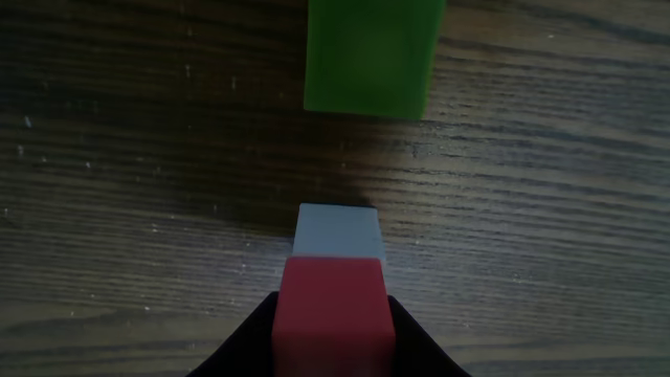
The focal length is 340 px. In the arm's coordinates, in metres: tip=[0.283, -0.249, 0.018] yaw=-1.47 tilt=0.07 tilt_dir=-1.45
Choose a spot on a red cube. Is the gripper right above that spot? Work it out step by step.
Red cube: at (334, 312)
Going straight down, the gripper lands at: (328, 250)
Offset right in the picture: about 0.002 m
Offset up in the picture: about 0.016 m, after correcting for the viewing angle (in raw pixels, the point is below the landing spot)
Picture right, in the arm's axes = (cos(yaw), sin(yaw)) = (cos(-1.47), sin(-1.47)) = (0.101, -0.995)
Picture up, in the arm's axes = (-sin(yaw), cos(yaw)) = (0.995, 0.101)
Move = offset right * picture right + offset up * picture up = 0.002 * (0.101, -0.995) + 0.016 * (0.995, 0.101) = (0.016, 0.000) m
Target = tip + move = (0.283, -0.249) + (0.016, 0.000) = (0.299, -0.249) m
Distance to move = sqrt(0.016^2 + 0.000^2) = 0.016 m
Lined up (within 0.02 m)? 0.016 < 0.02, so yes
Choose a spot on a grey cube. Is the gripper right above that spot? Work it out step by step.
Grey cube: at (337, 230)
Going straight down, the gripper lands at: (328, 250)
Offset right in the picture: about 0.003 m
Offset up in the picture: about 0.018 m
Picture right, in the arm's axes = (cos(yaw), sin(yaw)) = (cos(-1.47), sin(-1.47)) = (0.101, -0.995)
Picture up, in the arm's axes = (-sin(yaw), cos(yaw)) = (0.995, 0.101)
Move = offset right * picture right + offset up * picture up = 0.003 * (0.101, -0.995) + 0.018 * (0.995, 0.101) = (0.018, -0.001) m
Target = tip + move = (0.283, -0.249) + (0.018, -0.001) = (0.301, -0.250) m
Distance to move = sqrt(0.018^2 + (-0.001)^2) = 0.018 m
Lined up (within 0.02 m)? 0.018 < 0.02, so yes
